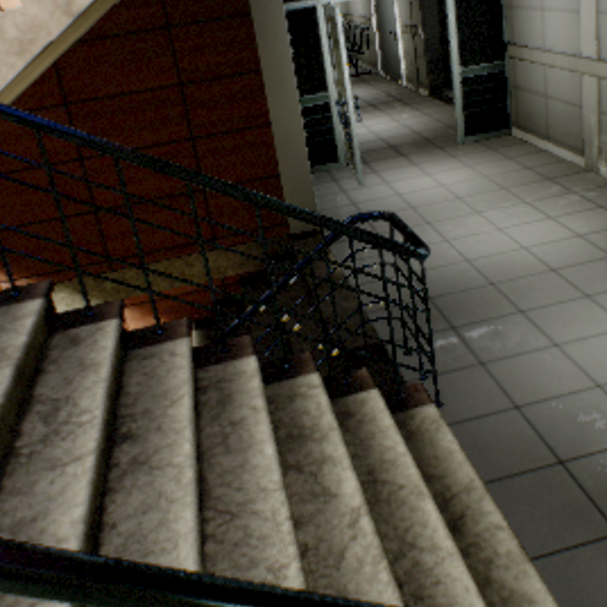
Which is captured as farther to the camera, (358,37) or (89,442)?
(358,37)

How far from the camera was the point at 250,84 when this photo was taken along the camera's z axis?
6.49 meters

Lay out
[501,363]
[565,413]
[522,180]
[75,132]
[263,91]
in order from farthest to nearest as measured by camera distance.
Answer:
[522,180] → [263,91] → [501,363] → [565,413] → [75,132]

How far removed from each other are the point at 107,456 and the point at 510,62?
7675 mm

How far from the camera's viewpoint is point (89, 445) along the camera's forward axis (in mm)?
2557

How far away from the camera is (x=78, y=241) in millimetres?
6847

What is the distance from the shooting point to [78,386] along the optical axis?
2932mm

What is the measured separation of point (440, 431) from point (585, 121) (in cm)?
490

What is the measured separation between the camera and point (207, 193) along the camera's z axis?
685 cm

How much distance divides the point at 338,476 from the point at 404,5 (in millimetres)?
11256

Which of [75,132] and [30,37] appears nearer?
[75,132]

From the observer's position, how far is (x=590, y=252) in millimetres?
5651

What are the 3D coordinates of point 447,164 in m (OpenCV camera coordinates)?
(1.73, -1.69, 8.41)

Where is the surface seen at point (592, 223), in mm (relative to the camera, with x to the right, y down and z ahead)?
(2536, -726, 6160)

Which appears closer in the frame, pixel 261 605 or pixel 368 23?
pixel 261 605

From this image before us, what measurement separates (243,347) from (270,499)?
1159 millimetres

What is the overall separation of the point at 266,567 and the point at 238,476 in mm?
476

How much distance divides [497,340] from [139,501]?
287 centimetres

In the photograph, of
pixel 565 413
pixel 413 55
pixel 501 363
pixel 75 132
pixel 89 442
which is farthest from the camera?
pixel 413 55

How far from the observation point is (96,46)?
20.2ft

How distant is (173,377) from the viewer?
10.6 feet

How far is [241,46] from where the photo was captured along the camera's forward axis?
6329mm

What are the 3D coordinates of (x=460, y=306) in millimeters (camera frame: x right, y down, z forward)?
(1151, -2, 5209)
